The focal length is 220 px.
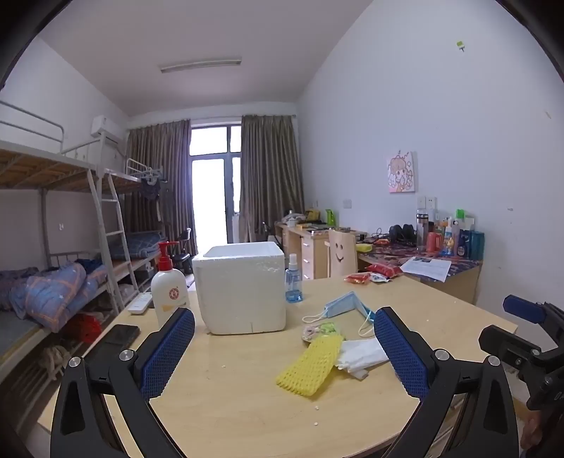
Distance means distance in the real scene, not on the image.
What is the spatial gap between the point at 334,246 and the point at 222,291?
3.457 ft

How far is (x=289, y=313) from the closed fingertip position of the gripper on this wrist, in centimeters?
39.8

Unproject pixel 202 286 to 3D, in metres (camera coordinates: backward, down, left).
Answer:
(-0.385, 0.078, 0.152)

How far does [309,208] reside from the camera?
11.927ft

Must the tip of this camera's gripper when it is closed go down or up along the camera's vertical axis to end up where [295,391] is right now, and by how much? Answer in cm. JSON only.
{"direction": "down", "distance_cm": 17.0}

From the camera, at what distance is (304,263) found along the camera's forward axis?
2.219 meters

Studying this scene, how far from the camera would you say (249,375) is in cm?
29.5

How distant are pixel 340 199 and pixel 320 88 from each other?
5.791ft

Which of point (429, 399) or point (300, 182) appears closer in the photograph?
point (429, 399)

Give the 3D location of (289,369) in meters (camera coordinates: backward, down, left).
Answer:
(-0.288, 0.187, -0.010)

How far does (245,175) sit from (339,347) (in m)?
3.708

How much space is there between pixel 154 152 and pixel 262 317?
407.6 cm

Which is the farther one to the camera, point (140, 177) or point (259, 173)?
point (259, 173)

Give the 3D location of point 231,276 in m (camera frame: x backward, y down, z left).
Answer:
(-0.390, 0.057, 0.096)

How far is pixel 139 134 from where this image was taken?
10.097ft

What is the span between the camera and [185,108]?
3256 millimetres

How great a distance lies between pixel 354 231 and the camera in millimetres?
2104

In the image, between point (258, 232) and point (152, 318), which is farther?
point (258, 232)

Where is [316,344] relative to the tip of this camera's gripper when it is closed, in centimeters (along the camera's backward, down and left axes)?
(-20.1, 12.9, -5.5)

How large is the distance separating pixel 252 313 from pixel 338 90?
108.05 inches

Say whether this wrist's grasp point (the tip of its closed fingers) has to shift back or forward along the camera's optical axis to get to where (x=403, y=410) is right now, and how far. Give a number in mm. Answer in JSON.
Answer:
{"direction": "forward", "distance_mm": 57}

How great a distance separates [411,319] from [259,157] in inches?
147.92

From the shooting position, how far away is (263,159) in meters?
3.685

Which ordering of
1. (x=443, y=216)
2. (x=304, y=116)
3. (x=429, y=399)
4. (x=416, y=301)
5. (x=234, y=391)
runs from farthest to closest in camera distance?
(x=304, y=116) > (x=443, y=216) > (x=416, y=301) > (x=234, y=391) > (x=429, y=399)

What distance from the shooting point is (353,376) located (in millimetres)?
276

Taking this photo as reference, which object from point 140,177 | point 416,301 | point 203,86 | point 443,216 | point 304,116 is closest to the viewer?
point 416,301

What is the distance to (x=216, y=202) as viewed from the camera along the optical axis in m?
3.812
